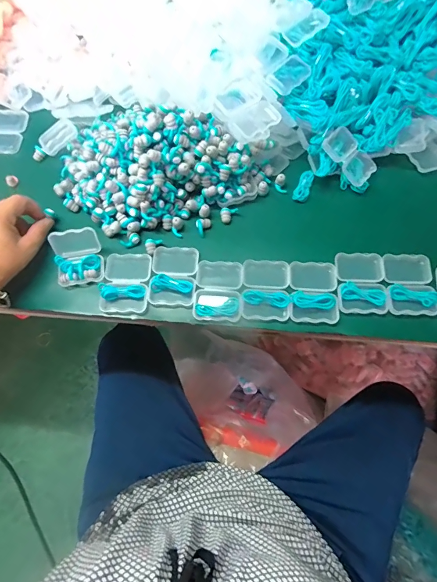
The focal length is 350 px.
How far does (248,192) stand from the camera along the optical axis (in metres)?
0.462

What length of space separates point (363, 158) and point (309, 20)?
194 mm

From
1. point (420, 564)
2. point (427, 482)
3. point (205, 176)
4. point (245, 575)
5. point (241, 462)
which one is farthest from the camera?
point (427, 482)

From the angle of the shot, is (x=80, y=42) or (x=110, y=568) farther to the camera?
(x=80, y=42)

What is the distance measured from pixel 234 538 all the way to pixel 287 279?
274mm

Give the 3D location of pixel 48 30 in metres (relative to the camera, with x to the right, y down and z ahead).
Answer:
(-0.279, -0.430, 0.574)

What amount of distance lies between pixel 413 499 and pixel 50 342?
1.207 meters

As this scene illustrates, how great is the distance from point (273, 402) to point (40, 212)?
0.727 meters

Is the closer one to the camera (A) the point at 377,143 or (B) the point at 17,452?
(A) the point at 377,143

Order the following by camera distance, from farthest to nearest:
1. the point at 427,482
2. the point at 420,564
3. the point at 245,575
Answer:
the point at 427,482
the point at 420,564
the point at 245,575

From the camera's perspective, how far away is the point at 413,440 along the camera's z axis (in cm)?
55.2

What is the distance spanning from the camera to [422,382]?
1.005 meters

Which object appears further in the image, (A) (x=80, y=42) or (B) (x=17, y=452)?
(B) (x=17, y=452)

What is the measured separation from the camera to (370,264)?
42.5 centimetres

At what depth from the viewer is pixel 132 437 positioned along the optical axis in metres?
0.569

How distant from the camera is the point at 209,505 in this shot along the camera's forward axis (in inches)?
15.05

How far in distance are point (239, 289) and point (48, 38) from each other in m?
0.528

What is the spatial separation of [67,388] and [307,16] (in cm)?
110.8

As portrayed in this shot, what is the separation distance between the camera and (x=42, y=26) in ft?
1.891

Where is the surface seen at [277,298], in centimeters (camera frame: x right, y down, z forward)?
(6.9, 0.9, 40.7)

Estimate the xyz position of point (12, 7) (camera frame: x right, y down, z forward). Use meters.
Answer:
(-0.353, -0.486, 0.598)

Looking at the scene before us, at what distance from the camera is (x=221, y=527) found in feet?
1.149

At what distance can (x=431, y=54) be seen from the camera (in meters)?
0.469
